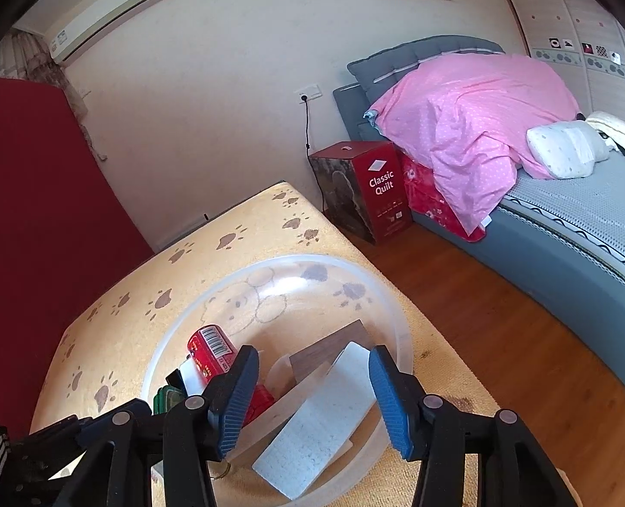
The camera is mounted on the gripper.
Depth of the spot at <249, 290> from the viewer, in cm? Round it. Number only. 28
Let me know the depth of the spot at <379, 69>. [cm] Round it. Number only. 132
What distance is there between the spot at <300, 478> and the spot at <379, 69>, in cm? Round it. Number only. 181
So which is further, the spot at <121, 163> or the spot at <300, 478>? spot at <121, 163>
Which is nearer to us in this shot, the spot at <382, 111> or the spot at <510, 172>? spot at <510, 172>
